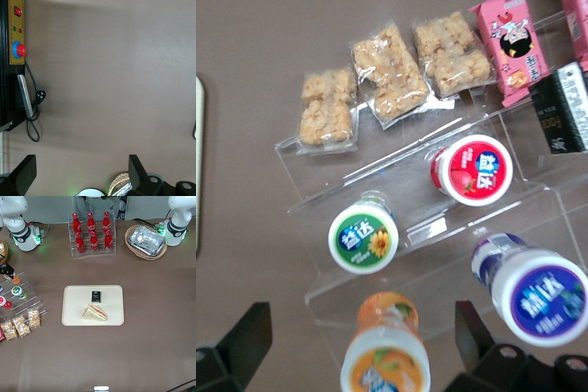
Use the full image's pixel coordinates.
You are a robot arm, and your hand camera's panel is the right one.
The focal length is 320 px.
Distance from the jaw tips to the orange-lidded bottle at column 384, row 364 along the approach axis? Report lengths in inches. 1.1
